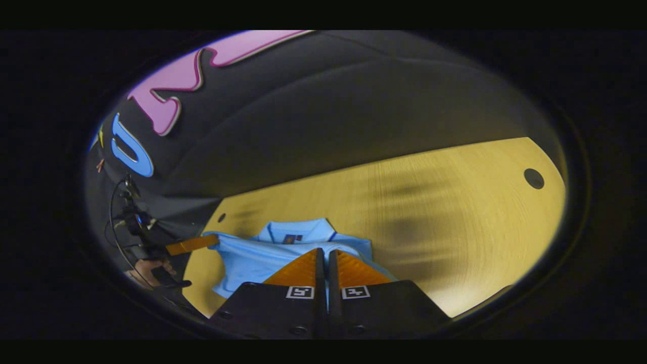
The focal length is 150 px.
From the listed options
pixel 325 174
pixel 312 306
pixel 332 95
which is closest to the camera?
pixel 312 306

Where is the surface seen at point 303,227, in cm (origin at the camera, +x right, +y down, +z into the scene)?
(-3.9, 7.0, 27.9)

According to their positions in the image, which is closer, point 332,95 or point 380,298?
point 380,298

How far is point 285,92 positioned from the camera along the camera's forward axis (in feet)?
0.445

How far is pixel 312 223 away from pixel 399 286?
8.86 inches

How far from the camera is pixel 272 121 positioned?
181 millimetres

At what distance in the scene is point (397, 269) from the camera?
153mm

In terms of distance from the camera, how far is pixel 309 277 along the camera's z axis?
0.289 feet

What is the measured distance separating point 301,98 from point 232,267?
1.148 ft

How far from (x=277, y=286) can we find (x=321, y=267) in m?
0.043

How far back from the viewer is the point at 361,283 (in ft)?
0.252

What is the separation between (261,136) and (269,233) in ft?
0.695

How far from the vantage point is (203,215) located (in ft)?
1.661

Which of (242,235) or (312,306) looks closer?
(312,306)

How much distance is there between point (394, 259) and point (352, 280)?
0.382 feet

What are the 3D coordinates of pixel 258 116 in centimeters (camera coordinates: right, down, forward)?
(-9.0, -12.2, 16.9)

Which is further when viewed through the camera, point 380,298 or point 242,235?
point 242,235

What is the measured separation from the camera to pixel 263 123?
0.604 feet

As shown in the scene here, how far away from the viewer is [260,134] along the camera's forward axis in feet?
0.671

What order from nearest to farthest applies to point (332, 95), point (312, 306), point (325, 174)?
1. point (312, 306)
2. point (332, 95)
3. point (325, 174)

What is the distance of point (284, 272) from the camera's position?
0.304 ft

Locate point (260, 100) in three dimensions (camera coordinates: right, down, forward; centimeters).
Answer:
(-8.0, -13.4, 14.3)

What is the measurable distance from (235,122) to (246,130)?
2.5cm
